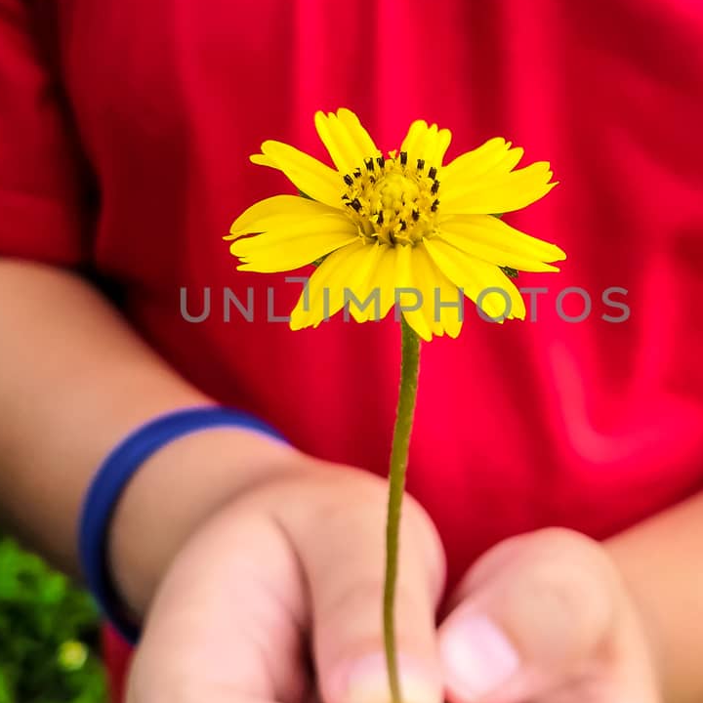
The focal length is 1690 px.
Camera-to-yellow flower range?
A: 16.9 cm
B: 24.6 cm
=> B: 24.6 cm
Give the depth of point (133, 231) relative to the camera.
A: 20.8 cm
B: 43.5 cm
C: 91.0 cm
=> B: 43.5 cm
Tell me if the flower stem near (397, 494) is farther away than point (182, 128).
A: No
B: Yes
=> A: No
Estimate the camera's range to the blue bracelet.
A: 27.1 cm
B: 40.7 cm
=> B: 40.7 cm
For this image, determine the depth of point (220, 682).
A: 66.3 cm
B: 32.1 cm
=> B: 32.1 cm
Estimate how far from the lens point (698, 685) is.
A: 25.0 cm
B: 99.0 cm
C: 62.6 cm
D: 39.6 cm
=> D: 39.6 cm
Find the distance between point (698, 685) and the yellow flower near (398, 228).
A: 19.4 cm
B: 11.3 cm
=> A: 19.4 cm
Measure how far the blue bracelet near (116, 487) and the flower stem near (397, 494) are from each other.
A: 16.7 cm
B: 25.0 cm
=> A: 16.7 cm
